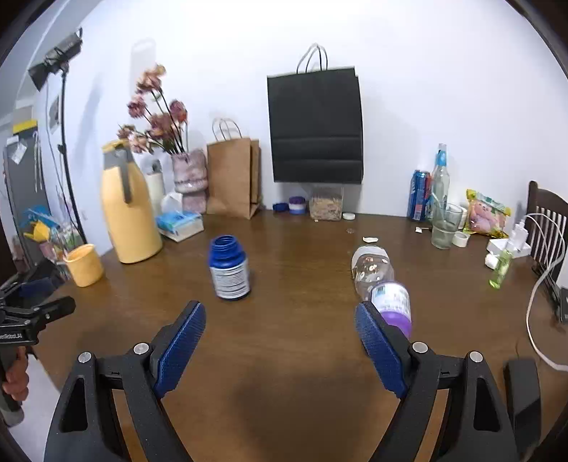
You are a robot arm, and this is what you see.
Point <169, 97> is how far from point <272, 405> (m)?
1.010 m
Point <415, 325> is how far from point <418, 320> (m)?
0.014 m
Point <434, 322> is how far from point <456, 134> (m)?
0.619 m
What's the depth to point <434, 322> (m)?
0.262 m
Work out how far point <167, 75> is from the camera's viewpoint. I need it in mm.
659 mm
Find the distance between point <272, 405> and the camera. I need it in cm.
18.2 cm
